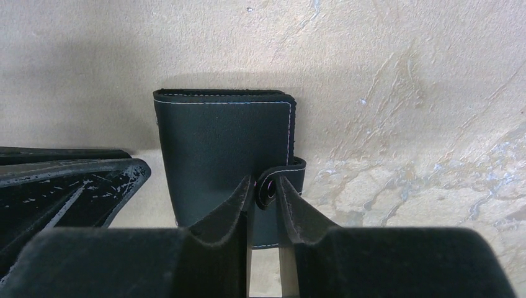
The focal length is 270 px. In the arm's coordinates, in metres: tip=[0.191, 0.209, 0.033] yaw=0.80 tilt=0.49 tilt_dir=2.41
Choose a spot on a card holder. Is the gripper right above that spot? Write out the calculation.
Card holder: at (223, 149)
Where the gripper would land: (265, 177)
Error right in the image ≈ -0.022 m
Error up in the image ≈ 0.016 m
Image right, in the arm's axes = (cos(yaw), sin(yaw)) = (cos(0.80), sin(0.80)) = (0.697, 0.717)
Image up, in the arm's axes = (-sin(yaw), cos(yaw)) = (-0.717, 0.697)
Move = error right * image right + error up * image up = -0.022 * (0.697, 0.717) + 0.016 * (-0.717, 0.697) = (-0.027, -0.005) m
Goal = tip + move = (0.191, 0.209) + (-0.027, -0.005) = (0.164, 0.204) m
Length of the move = sqrt((-0.027)^2 + (-0.005)^2) = 0.027 m
Lined up (within 0.02 m)? 0.027 >= 0.02, so no
